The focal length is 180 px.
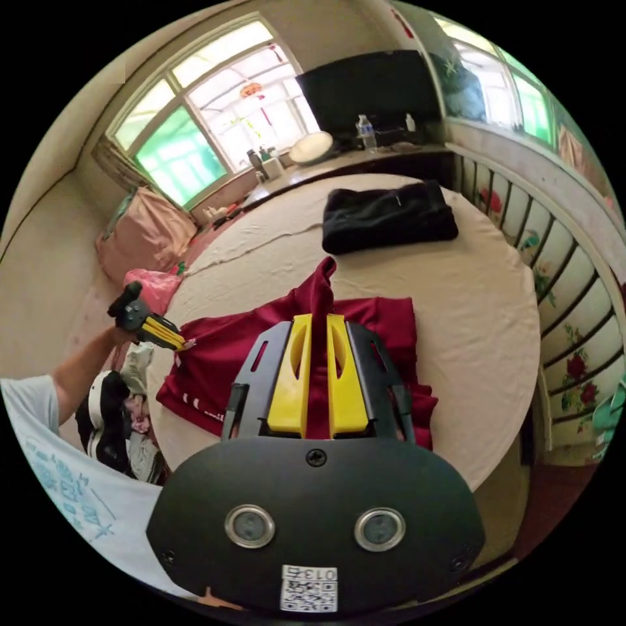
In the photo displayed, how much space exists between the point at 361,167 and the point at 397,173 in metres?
0.20

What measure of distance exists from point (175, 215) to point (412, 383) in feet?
6.76

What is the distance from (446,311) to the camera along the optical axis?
0.26 meters

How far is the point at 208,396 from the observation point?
1.046ft

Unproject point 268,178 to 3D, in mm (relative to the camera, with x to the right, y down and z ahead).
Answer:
(-326, -998, 1073)

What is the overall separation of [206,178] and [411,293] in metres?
2.00

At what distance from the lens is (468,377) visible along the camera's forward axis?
194mm

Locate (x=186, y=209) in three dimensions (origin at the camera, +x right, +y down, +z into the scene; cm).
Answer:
(-126.4, -106.2, 134.9)

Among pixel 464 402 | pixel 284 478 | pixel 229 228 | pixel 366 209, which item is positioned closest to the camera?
pixel 284 478

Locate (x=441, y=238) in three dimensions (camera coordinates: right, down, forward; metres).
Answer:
(0.282, -0.173, 0.323)

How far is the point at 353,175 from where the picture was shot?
26.87 inches

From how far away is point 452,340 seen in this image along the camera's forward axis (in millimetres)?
229

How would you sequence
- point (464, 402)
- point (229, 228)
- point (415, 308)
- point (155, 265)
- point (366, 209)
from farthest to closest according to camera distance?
point (155, 265)
point (229, 228)
point (366, 209)
point (415, 308)
point (464, 402)

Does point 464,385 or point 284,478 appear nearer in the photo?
point 284,478

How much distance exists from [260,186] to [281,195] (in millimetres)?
401

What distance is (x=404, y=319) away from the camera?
0.24 metres

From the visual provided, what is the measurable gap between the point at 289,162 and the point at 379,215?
1.24m

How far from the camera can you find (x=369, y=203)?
0.42 metres

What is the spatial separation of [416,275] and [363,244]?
0.14 m

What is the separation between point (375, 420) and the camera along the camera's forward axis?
0.200ft

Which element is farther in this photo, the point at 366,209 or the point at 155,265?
the point at 155,265

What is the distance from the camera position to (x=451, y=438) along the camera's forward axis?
0.17 meters

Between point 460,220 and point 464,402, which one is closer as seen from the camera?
point 464,402
